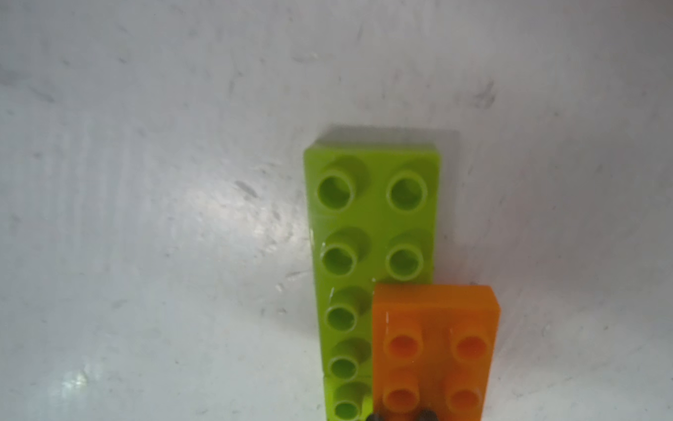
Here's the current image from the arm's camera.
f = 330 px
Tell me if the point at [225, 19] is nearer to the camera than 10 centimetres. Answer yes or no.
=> yes
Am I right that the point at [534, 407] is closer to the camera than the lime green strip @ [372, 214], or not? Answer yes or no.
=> no
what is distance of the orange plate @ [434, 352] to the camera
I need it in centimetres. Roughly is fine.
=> approximately 8 centimetres
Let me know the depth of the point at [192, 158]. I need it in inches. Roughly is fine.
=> approximately 3 inches
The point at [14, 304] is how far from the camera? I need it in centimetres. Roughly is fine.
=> approximately 11 centimetres
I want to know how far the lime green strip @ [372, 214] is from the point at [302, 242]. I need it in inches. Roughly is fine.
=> approximately 1 inch
